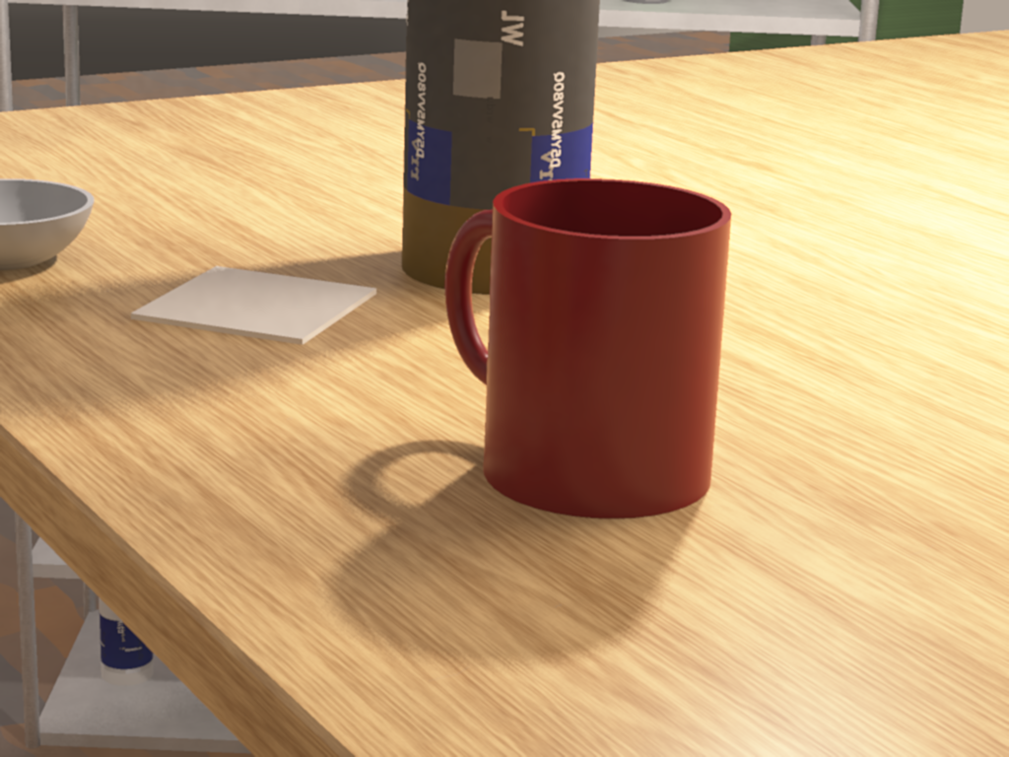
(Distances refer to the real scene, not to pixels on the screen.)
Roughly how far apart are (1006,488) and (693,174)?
46.9cm

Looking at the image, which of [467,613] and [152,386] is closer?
[467,613]

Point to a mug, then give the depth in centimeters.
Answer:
(596, 342), 65.7 centimeters

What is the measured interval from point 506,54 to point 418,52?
0.148 feet

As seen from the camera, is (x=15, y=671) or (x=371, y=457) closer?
(x=371, y=457)

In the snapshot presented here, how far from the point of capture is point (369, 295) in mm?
903

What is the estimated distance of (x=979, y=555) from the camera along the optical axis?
0.661 meters

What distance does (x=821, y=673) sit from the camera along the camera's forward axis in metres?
0.578

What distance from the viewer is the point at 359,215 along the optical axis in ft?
3.416

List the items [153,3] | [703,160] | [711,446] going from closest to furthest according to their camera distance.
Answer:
[711,446] < [703,160] < [153,3]

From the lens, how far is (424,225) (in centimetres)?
92.1

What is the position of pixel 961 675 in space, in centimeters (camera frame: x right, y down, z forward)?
(13.2, 8.6, 58.0)

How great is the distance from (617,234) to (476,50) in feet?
0.618

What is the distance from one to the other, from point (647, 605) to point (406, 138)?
0.370m

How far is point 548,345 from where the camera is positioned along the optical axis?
0.663 m

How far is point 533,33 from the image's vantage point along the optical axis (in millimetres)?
879

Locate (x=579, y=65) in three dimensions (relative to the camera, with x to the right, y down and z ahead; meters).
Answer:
(0.034, -0.140, 0.899)

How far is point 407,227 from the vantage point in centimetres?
93.5
